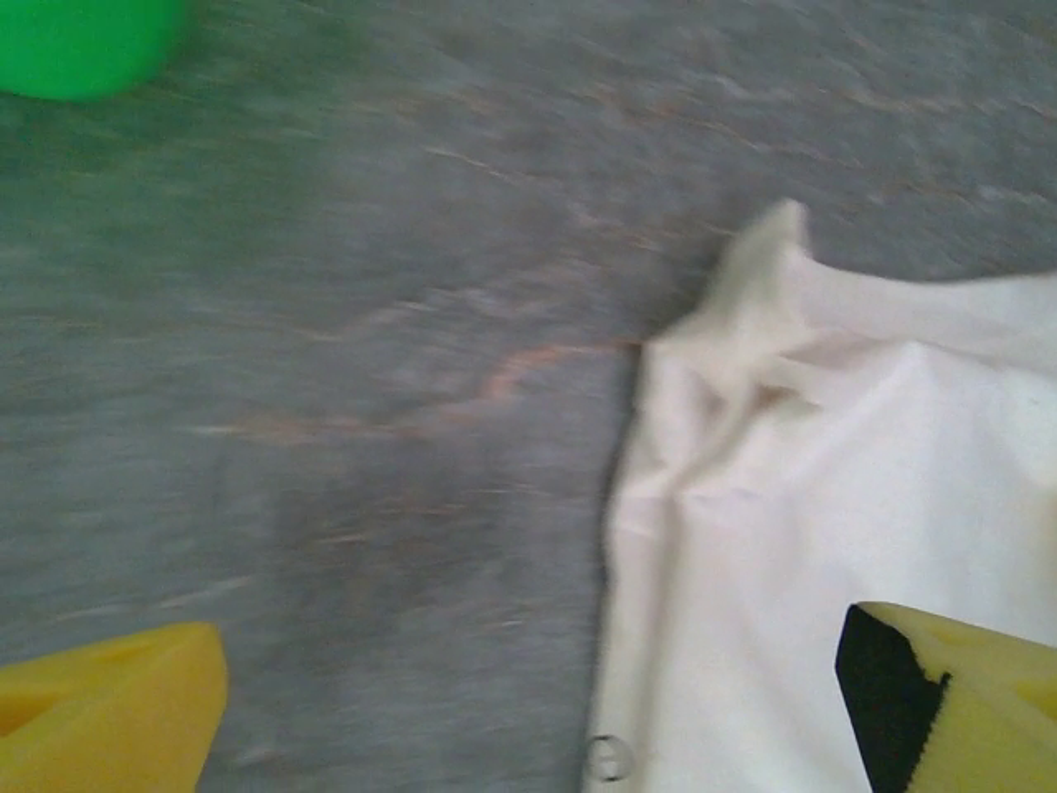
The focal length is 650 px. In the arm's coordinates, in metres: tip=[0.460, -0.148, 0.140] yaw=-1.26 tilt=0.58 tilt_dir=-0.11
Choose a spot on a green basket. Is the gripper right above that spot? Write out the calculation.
Green basket: pixel (63, 48)
Where the gripper would land: (436, 529)
Error right in the picture: about -0.096 m
Error up in the picture: about 0.127 m
Picture right, in the arm's axes = (cos(yaw), sin(yaw)) = (cos(-1.26), sin(-1.26)) = (0.306, -0.952)
Picture up, in the arm's axes = (-sin(yaw), cos(yaw)) = (0.952, 0.306)
Move = error right * picture right + error up * picture up = -0.096 * (0.306, -0.952) + 0.127 * (0.952, 0.306) = (0.092, 0.130) m
New position = tip + move = (0.460, -0.148) + (0.092, 0.130) = (0.552, -0.018) m
Length of the move = sqrt(0.092^2 + 0.130^2) = 0.159 m
Lined up (within 0.02 m)? 0.159 >= 0.02, so no
